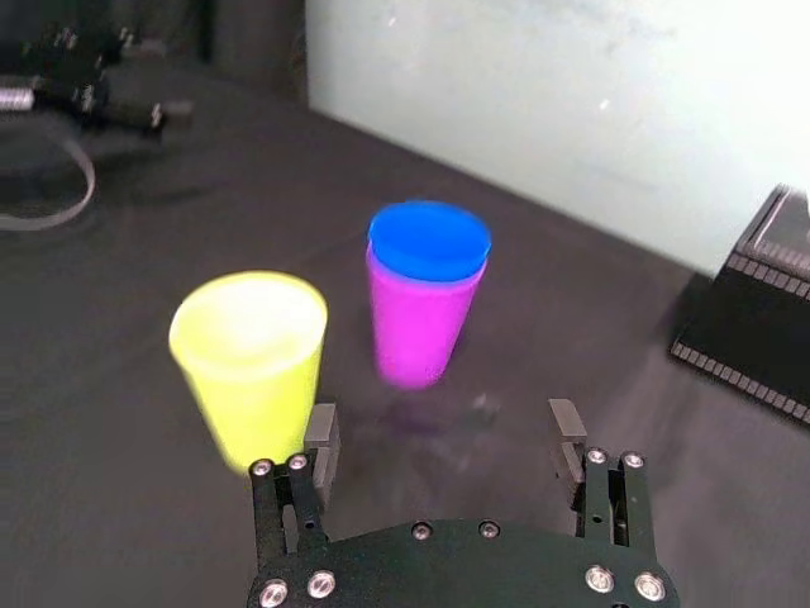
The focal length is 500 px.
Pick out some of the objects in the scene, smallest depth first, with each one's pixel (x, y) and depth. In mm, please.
- yellow cup: [247, 346], 244 mm
- magenta cup: [418, 324], 261 mm
- blue cup: [415, 240], 270 mm
- black box: [751, 329], 300 mm

